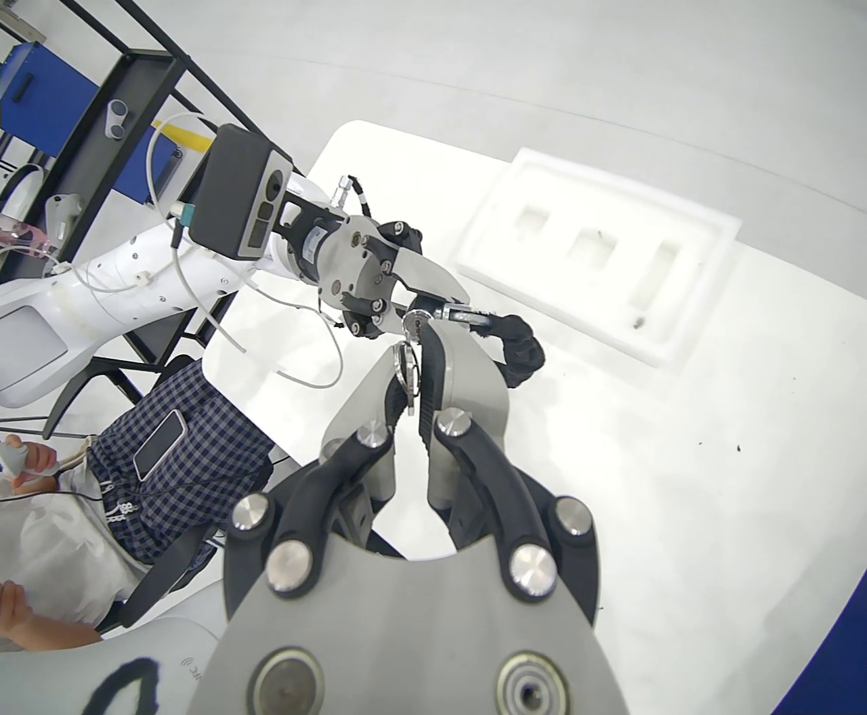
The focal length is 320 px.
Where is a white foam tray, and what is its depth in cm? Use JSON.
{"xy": [621, 259], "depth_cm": 41.4}
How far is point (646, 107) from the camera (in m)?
1.098
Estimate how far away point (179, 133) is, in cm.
185.4
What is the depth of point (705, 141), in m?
1.008
